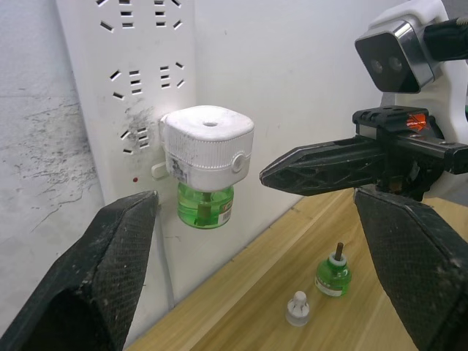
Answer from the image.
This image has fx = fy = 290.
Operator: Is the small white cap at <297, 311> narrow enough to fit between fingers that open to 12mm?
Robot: no
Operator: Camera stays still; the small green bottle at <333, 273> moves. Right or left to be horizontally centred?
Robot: left
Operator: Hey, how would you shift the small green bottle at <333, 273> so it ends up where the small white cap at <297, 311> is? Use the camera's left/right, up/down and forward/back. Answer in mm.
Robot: left by 56, then down by 34, then back by 35
